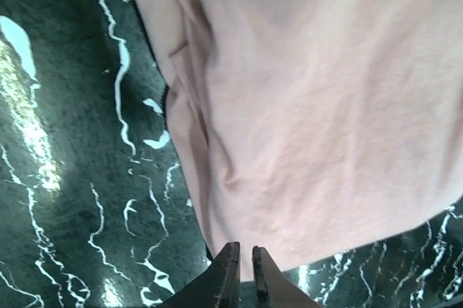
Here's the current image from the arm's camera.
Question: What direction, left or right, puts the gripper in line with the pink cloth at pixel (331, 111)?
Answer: right

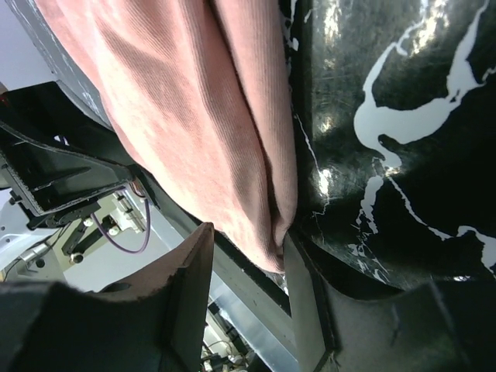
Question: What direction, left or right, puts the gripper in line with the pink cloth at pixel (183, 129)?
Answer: left

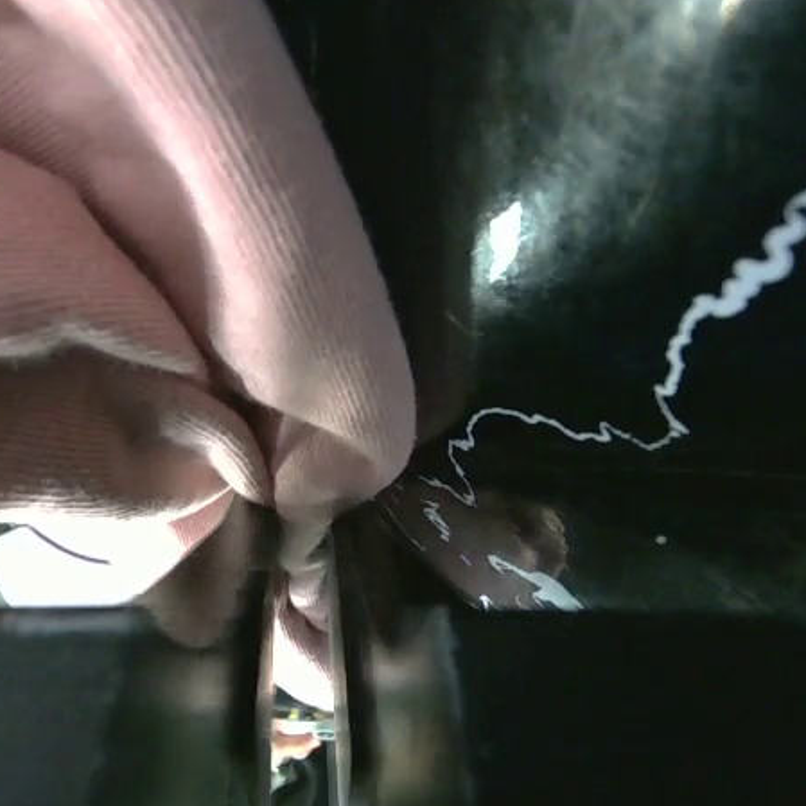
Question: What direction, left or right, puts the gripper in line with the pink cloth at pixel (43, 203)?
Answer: left

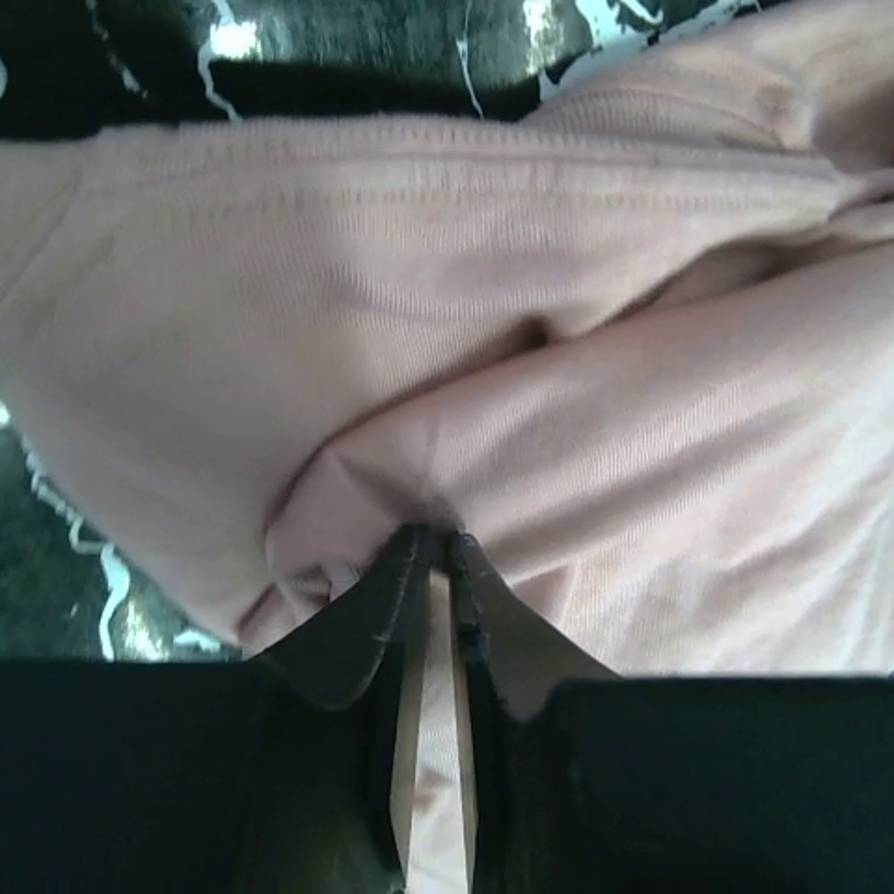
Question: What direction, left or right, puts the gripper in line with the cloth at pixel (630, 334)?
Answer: right

